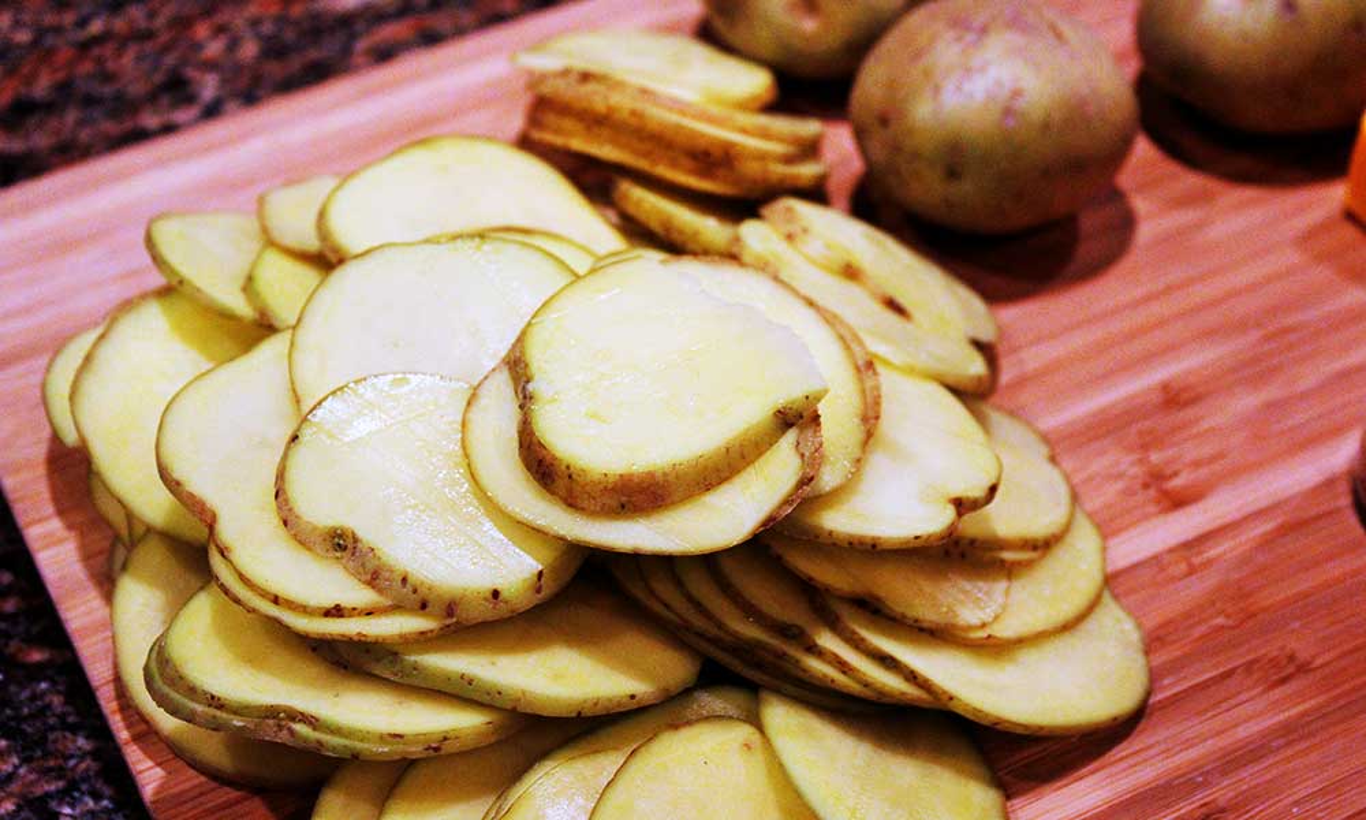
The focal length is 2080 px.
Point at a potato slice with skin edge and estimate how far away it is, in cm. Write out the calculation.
Pixel: (545, 659)
Edges: (332, 651), (701, 659)
Size in the image = √((701 − 332)² + (659 − 651)²) = 369 px
True size ≈ 7.0 cm
Distance from the camera = focal length × true size / size in the image = 2080 × 7.0 / 369 = 39.5 cm
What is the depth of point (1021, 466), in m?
0.450
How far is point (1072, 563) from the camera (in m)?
0.438
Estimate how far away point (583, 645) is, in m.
0.400
